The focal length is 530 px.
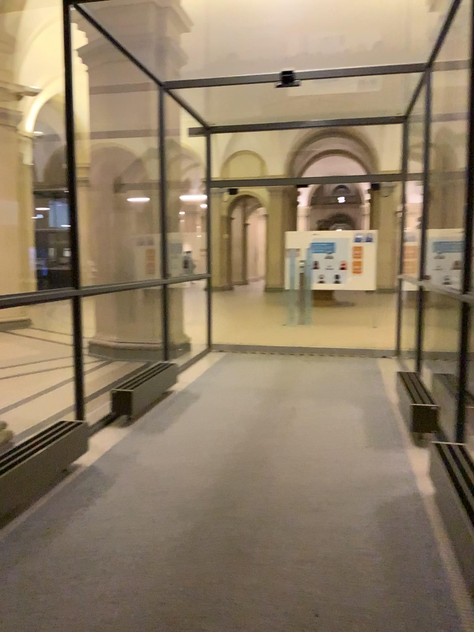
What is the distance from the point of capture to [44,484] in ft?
9.99

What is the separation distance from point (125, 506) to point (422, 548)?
1.55 meters

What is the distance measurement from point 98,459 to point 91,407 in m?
1.12

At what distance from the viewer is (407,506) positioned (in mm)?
2896

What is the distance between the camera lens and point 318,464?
350cm

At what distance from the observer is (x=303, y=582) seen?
88.0 inches

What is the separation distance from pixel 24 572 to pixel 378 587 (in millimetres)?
1518

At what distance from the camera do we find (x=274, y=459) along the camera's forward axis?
3.59m

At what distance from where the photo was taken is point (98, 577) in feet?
7.46

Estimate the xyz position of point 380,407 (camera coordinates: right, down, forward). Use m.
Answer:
(1.28, 0.87, 4.68)

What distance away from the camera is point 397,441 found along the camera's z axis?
3854 millimetres

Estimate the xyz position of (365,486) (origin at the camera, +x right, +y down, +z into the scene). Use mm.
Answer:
(775, 1063, 3156)

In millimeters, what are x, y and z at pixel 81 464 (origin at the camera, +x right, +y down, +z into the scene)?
(-1026, 1030, 3496)

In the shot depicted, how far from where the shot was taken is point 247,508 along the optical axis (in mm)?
2885

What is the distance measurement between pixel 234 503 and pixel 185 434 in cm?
123

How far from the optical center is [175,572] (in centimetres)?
230
